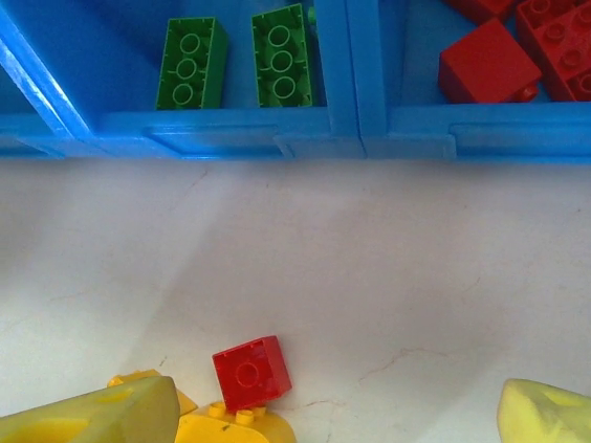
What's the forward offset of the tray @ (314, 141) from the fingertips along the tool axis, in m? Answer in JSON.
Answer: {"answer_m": 0.13}
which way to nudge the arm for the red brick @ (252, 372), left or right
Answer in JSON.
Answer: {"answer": "left"}
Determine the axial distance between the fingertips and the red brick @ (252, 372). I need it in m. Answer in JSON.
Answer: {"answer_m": 0.10}
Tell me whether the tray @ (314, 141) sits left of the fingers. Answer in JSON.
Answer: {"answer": true}
